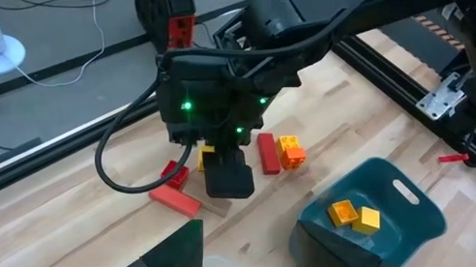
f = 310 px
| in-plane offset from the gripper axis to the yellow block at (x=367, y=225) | right by 208 millimeters, then down by 175 millimeters |
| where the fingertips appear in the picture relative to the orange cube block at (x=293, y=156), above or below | below |
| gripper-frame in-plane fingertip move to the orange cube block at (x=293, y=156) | right by 105 millimeters, then down by 87 millimeters |
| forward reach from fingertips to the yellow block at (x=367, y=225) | 324 millimeters |
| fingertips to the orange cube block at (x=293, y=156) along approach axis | 398 millimeters |
